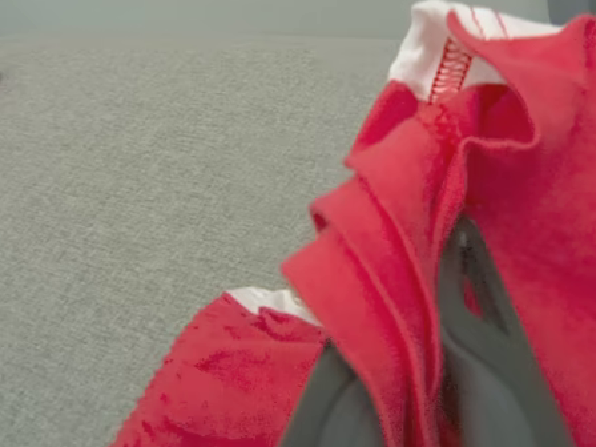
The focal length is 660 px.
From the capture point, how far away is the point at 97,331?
0.878ft

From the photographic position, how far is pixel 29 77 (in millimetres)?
450

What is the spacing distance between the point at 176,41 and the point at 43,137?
0.105 metres

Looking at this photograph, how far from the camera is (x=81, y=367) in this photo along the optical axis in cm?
26.0

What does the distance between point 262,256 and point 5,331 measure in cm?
11.3

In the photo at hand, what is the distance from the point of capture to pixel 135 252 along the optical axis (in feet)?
0.944

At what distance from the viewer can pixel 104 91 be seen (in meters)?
0.399

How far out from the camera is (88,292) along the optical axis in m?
0.284

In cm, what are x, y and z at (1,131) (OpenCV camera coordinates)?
(-16.9, -5.5, 40.6)

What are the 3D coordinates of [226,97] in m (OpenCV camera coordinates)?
(-0.036, -0.066, 0.348)

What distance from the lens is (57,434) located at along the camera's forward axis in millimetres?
246

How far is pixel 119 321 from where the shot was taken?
0.875 feet

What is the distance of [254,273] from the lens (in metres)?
0.254

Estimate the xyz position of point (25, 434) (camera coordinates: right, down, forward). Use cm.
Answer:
(-9.5, 7.4, 25.2)
